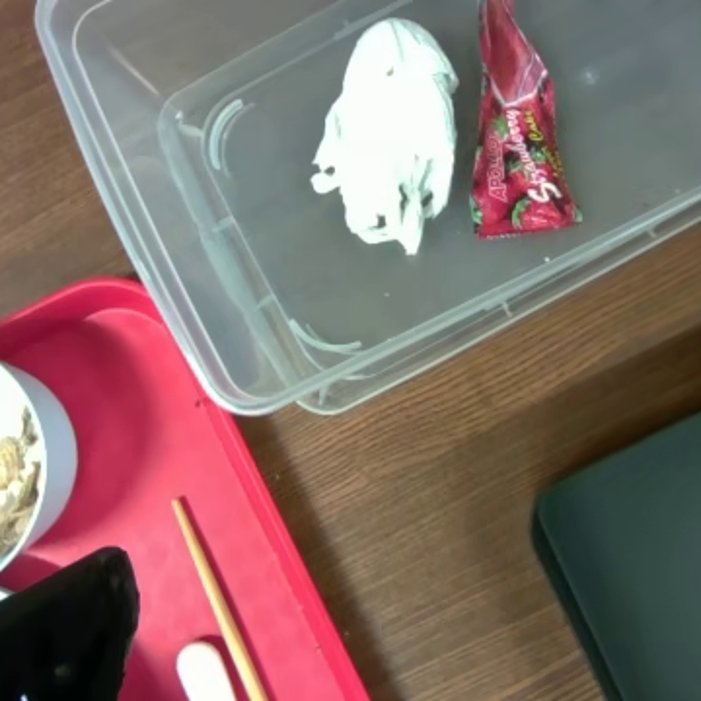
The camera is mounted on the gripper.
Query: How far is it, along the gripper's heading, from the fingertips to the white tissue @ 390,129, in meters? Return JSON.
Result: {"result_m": 0.246}
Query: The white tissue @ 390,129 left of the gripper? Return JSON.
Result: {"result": true}
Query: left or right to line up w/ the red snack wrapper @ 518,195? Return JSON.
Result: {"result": "right"}
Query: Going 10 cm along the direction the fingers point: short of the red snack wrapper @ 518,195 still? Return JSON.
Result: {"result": true}
